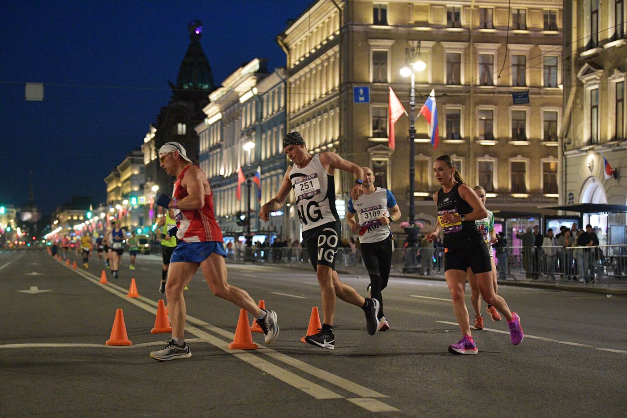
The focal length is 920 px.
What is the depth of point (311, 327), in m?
9.977
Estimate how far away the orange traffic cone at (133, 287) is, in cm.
1834.4
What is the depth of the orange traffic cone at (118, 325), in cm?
953.9
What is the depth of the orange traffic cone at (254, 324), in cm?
1082.0
